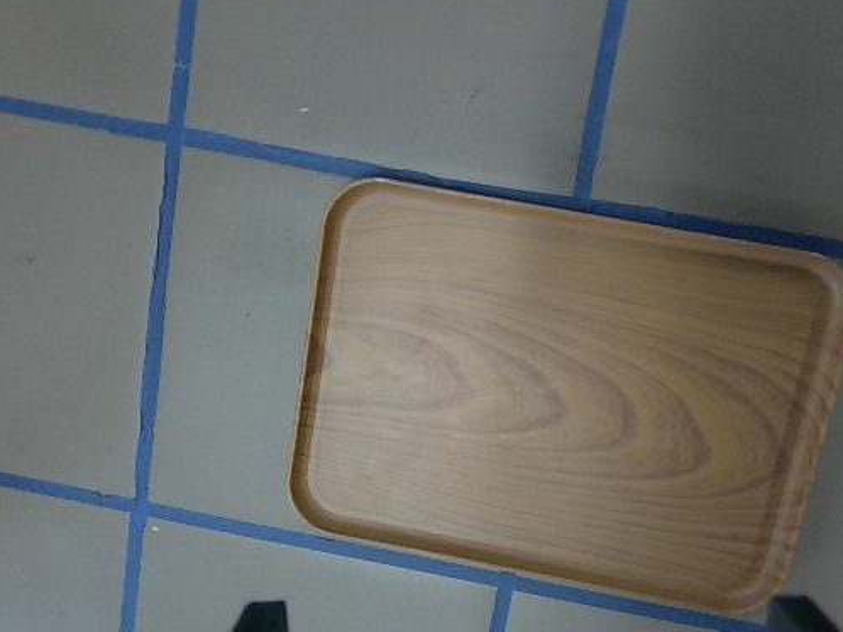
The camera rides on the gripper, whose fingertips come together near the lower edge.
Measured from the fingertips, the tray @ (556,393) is twelve inches away.
